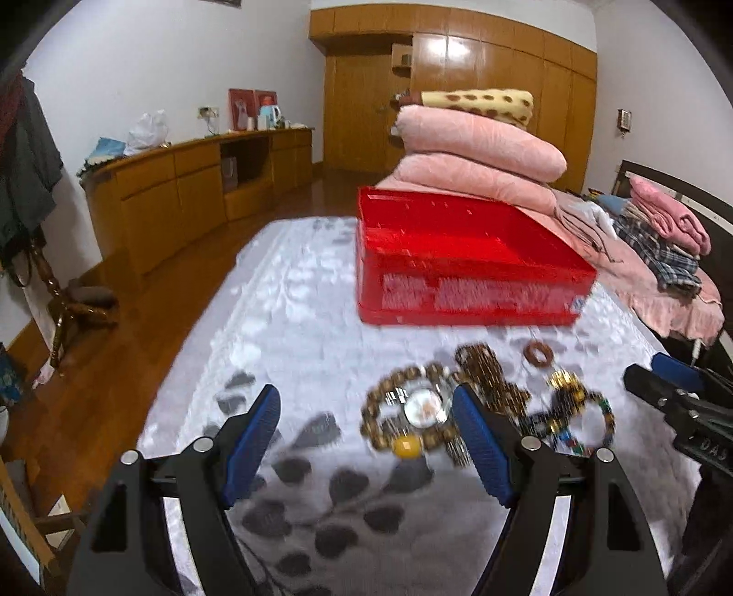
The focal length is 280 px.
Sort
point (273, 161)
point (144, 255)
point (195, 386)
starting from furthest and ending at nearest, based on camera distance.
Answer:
1. point (273, 161)
2. point (144, 255)
3. point (195, 386)

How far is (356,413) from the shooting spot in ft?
0.55

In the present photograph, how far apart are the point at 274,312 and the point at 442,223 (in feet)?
0.96

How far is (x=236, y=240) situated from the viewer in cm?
152.1

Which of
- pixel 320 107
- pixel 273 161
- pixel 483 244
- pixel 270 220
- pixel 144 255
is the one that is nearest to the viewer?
pixel 483 244

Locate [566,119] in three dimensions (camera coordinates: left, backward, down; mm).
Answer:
(-2332, -2061, -2242)

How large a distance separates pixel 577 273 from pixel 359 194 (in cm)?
27.5

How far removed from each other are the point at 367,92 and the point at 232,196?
8.720 feet

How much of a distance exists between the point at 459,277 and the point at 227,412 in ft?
0.63

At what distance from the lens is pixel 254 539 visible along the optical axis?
96mm

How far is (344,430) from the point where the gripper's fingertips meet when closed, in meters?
0.05

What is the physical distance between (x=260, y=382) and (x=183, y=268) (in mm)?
1442

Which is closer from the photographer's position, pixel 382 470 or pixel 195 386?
pixel 382 470

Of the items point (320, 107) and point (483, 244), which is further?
point (320, 107)

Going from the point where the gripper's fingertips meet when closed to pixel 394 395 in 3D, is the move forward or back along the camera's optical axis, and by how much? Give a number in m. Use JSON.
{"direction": "forward", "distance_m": 0.043}

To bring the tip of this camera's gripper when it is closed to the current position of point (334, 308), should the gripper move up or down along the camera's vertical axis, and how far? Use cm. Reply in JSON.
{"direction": "up", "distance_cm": 3.8}

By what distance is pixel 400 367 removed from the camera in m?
0.20

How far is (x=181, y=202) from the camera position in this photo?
1226mm

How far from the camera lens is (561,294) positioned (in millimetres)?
224

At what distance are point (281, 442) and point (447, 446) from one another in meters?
0.10

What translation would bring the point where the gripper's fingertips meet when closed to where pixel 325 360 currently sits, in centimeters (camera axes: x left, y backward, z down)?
(3.0, -7.2, 0.0)

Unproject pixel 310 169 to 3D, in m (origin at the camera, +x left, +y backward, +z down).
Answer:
(0.580, -2.626, -1.479)

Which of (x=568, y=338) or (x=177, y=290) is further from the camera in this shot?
(x=177, y=290)

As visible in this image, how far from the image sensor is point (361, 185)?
9.179ft

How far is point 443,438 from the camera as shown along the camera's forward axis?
0.475ft

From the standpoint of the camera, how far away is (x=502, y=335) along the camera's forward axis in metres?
0.23

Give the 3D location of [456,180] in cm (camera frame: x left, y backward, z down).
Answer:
(-32.0, -88.3, -46.6)
